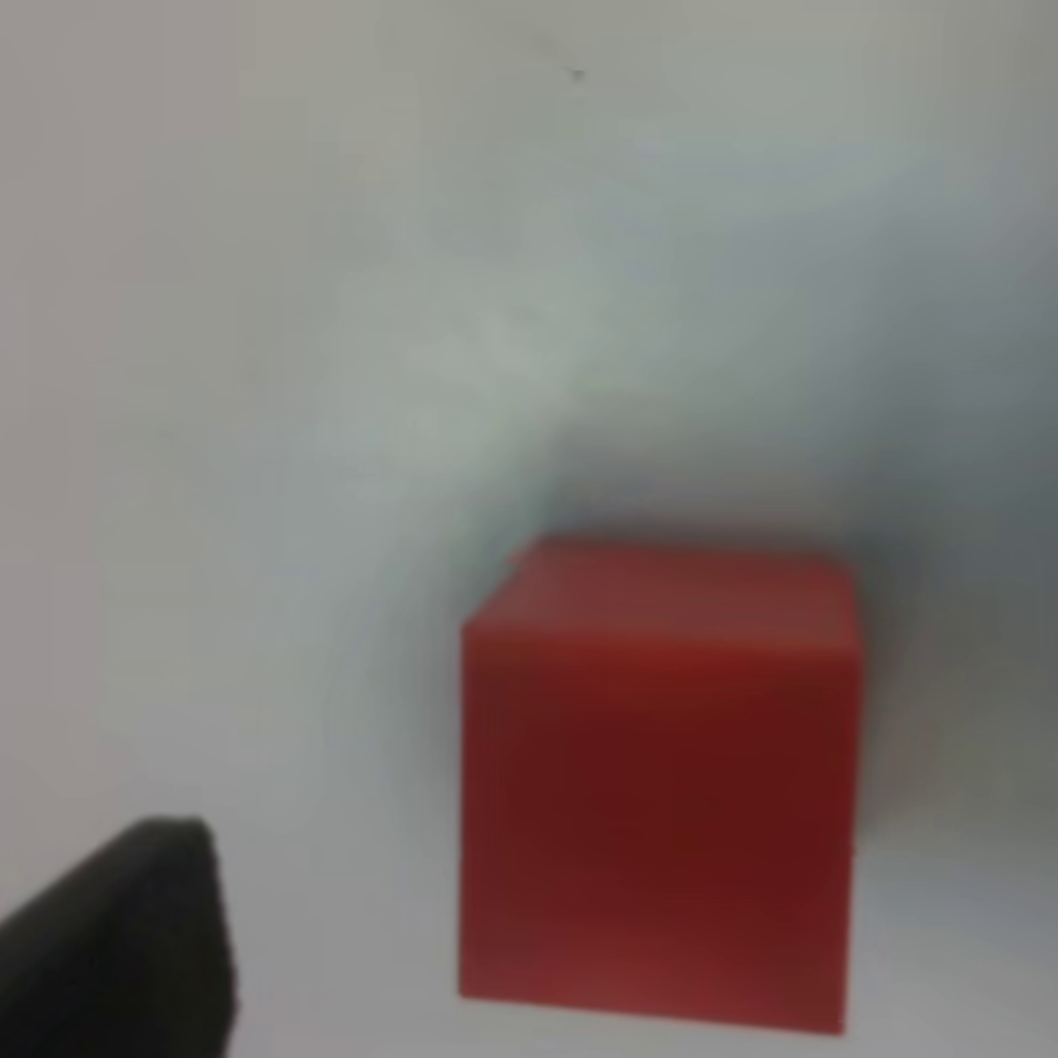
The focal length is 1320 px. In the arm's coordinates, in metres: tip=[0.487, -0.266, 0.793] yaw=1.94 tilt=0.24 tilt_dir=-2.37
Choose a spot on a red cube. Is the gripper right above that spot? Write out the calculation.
Red cube: pixel (664, 772)
Spot straight below the gripper: (716, 818)
Offset right in the image ≈ -0.005 m
Offset up in the image ≈ 0.005 m
Image right, in the arm's axes = (cos(yaw), sin(yaw)) = (cos(1.94), sin(1.94)) = (-0.361, 0.933)
Image up, in the arm's axes = (-sin(yaw), cos(yaw)) = (-0.933, -0.361)
Move = offset right × image right + offset up × image up = -0.005 × (-0.361, 0.933) + 0.005 × (-0.933, -0.361) = (-0.003, -0.006) m
New position = tip + move = (0.487, -0.266) + (-0.003, -0.006) = (0.484, -0.272) m
Length of the move = √((-0.003)² + (-0.006)²) = 0.007 m
Lined up (within 0.02 m)? 0.007 < 0.02, so yes
